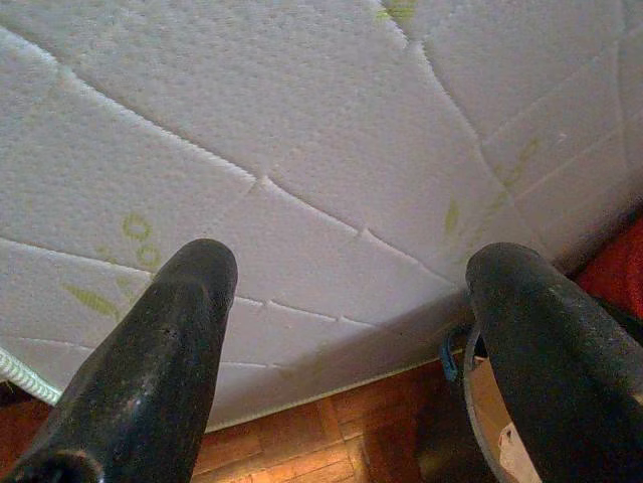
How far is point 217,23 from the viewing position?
0.540 feet

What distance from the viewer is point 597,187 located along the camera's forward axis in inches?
15.55

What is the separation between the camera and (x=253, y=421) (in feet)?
2.055

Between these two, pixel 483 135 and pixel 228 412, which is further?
pixel 228 412

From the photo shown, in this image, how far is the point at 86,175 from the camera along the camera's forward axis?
20.1 cm

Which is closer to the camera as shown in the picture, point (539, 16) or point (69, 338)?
point (539, 16)

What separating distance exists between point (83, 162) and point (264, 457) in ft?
1.778

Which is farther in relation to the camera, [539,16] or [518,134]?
[518,134]

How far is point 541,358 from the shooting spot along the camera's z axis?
72mm

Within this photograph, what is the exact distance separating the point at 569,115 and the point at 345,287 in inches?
8.73

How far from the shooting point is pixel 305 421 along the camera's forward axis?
636 mm

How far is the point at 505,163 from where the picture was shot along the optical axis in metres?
0.308

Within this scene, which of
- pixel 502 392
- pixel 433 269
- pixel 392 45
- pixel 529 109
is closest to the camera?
pixel 502 392

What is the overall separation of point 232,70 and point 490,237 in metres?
0.312

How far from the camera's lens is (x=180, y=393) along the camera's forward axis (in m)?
0.065

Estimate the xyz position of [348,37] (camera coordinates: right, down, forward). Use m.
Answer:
(0.012, -0.093, 0.187)

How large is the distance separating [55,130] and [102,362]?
0.159 m

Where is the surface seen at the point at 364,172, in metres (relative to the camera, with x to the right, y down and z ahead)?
(0.027, -0.043, 0.262)

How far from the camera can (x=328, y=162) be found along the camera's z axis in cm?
24.4

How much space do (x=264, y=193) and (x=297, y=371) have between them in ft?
1.124

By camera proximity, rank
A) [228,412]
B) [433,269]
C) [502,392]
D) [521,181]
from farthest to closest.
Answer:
[228,412] > [433,269] > [521,181] > [502,392]

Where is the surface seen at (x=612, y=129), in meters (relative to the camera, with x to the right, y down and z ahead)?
(0.230, -0.088, 0.321)

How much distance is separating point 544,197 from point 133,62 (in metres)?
0.350
